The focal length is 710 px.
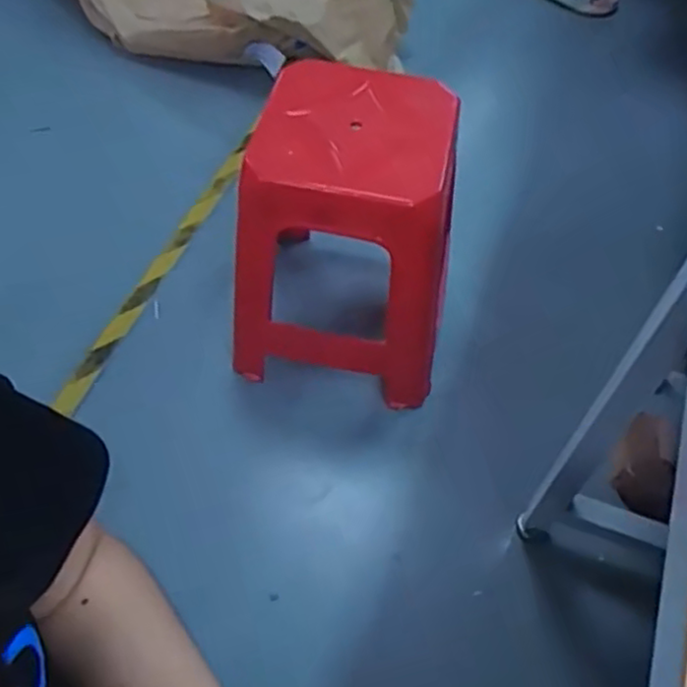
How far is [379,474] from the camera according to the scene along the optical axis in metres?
1.290

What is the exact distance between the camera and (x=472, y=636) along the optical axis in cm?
111.1

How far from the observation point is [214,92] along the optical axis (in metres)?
2.027

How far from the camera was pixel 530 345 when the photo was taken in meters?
1.836

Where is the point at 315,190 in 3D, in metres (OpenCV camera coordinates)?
(-0.040, -0.219, 1.020)

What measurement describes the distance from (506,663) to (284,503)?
1.434ft

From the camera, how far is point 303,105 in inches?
44.00

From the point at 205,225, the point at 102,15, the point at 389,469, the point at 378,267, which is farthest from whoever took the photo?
the point at 102,15

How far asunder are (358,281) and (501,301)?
0.548 metres

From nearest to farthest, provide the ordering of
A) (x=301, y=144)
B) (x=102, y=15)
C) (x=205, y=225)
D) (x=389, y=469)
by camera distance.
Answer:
(x=301, y=144) < (x=389, y=469) < (x=205, y=225) < (x=102, y=15)

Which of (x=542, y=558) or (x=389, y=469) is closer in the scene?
(x=542, y=558)

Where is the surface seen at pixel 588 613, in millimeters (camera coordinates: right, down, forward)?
(371, 409, 1080)

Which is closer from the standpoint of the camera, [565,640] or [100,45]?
[565,640]

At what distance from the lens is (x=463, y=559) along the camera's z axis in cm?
120.4

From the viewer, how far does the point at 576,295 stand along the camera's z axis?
176.5 cm

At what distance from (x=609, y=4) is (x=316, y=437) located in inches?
74.26

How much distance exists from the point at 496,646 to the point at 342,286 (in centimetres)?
72.6

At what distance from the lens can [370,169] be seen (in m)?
1.070

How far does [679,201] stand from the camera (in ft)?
5.317

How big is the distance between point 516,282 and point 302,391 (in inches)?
30.62

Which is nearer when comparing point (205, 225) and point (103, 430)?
point (103, 430)

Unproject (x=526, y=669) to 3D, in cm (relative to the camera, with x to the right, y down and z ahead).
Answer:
(27.1, 48.5, 105.9)

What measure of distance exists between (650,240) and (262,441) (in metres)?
1.019
